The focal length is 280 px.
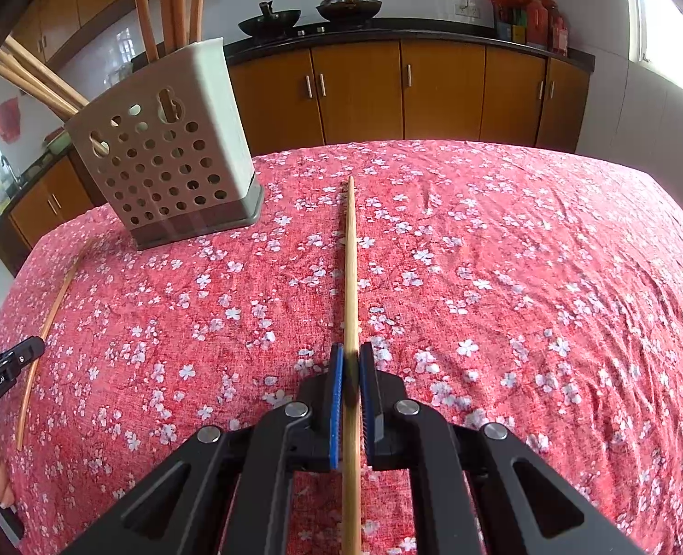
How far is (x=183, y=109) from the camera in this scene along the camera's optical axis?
0.436 ft

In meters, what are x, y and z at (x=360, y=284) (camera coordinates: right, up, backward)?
(0.010, -0.004, -0.158)

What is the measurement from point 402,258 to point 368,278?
0.03 meters

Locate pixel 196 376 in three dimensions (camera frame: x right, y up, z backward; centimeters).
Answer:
(-7.7, -5.1, -13.0)

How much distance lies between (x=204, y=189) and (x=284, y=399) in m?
0.15

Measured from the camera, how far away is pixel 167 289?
17.5cm

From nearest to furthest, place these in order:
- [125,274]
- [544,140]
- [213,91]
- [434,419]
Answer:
[434,419] < [213,91] < [125,274] < [544,140]

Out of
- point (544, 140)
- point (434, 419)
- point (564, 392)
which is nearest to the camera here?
point (434, 419)

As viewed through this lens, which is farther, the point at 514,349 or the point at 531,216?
the point at 531,216

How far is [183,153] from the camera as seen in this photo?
0.16 meters

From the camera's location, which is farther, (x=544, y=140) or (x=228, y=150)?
(x=544, y=140)

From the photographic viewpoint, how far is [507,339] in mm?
123

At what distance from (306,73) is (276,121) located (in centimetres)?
26.0

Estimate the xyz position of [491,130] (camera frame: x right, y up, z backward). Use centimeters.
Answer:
(76.6, 76.5, -117.7)

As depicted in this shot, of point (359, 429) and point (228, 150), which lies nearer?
point (359, 429)

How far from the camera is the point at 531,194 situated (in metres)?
0.20

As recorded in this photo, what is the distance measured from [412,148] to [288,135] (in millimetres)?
1106

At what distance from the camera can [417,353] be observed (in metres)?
0.13

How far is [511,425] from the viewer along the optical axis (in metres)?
0.10

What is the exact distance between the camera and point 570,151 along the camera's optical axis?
1200 millimetres

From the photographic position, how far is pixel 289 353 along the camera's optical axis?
0.441 feet

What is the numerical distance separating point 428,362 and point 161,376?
0.14 metres

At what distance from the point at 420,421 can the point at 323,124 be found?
1.33 meters
